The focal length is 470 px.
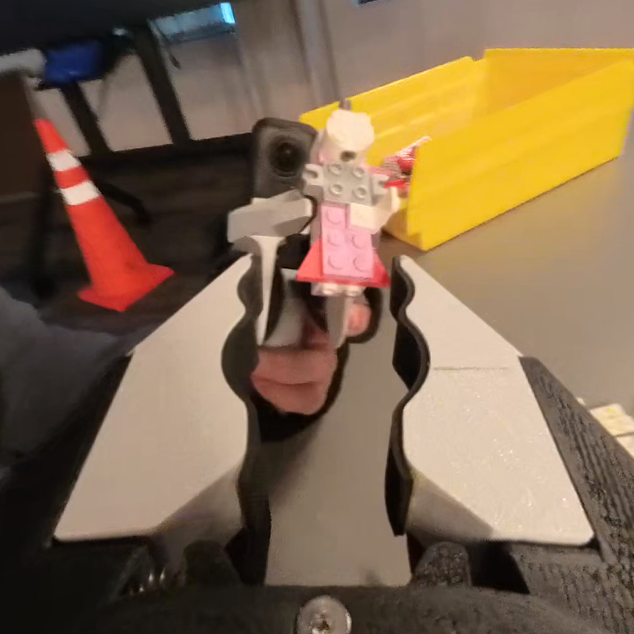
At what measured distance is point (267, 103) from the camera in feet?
9.111

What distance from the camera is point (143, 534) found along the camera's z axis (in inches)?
2.54

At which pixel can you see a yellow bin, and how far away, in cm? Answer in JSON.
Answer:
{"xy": [524, 131], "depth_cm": 39.7}

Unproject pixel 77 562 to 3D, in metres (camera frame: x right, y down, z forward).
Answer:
(-0.031, 0.031, 0.062)

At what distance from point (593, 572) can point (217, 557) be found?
1.87 inches

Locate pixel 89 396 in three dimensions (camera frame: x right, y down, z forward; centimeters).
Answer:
(-4.1, 1.4, 8.7)

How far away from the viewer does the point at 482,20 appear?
2.440 meters

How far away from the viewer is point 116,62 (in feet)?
5.173

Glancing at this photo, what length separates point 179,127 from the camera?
1.769m

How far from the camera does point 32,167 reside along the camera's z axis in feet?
11.461

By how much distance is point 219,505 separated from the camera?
2.77 inches

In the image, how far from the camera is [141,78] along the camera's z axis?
3026 millimetres

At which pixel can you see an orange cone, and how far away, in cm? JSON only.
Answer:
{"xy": [103, 228], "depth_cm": 180.7}
